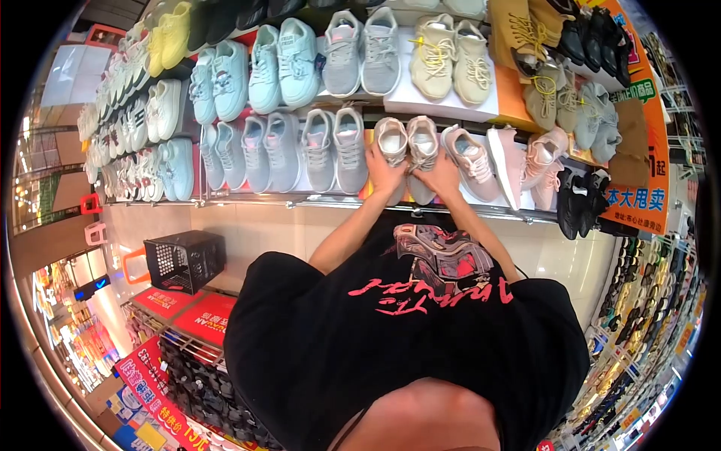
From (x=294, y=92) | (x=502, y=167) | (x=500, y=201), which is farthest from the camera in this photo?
(x=500, y=201)

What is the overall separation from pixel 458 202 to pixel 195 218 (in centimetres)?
198.9

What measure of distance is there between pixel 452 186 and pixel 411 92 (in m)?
0.247

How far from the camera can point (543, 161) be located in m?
0.447

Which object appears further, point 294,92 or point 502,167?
point 502,167

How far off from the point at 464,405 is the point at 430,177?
0.479 meters

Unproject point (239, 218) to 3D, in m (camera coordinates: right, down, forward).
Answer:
(-0.983, -0.054, 1.664)

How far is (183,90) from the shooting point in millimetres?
536

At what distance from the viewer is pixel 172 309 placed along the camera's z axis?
4.083 feet

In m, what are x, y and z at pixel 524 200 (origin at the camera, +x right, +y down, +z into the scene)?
(0.525, -0.080, 0.609)

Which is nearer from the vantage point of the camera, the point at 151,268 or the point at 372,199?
the point at 372,199

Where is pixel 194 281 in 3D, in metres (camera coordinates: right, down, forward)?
(-1.171, 0.393, 1.272)

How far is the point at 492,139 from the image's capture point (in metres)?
0.523

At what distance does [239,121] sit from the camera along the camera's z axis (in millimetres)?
589

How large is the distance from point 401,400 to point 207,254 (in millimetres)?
1711

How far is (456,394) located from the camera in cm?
13.8

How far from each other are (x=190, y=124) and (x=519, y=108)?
1093 mm

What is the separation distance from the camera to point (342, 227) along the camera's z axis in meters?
0.488

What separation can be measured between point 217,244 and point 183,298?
0.616 meters

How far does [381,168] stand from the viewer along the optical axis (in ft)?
1.760

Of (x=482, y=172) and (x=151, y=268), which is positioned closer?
(x=482, y=172)

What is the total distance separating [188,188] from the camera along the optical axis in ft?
2.277

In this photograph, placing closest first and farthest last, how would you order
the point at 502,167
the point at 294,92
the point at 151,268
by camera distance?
the point at 294,92 → the point at 502,167 → the point at 151,268
